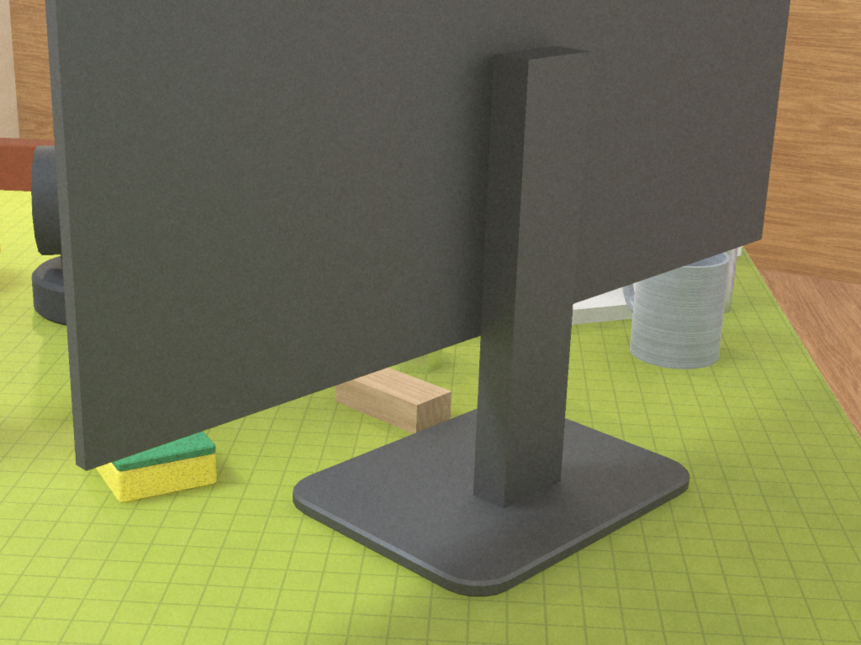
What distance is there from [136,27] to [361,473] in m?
0.37

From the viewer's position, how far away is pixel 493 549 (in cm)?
74.9

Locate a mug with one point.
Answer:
(679,314)

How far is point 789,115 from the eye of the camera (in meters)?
4.19

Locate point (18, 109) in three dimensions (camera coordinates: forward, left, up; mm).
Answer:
(5620, 1764, 912)

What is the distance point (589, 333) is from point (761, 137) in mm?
243

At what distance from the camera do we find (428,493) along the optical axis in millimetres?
812

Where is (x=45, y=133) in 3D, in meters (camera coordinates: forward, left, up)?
(5.591, 1.637, 0.803)

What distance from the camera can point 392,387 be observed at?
0.94 metres

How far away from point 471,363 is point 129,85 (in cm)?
53.2

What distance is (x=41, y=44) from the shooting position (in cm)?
546.0

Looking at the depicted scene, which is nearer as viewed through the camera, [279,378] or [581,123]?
[279,378]

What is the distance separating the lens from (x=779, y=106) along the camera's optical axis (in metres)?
4.19

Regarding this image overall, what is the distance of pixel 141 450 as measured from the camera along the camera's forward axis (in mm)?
616

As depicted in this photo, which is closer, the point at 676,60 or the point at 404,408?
the point at 676,60

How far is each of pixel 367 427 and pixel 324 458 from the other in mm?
58

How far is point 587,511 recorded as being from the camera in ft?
2.61

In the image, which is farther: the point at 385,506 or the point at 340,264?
the point at 385,506
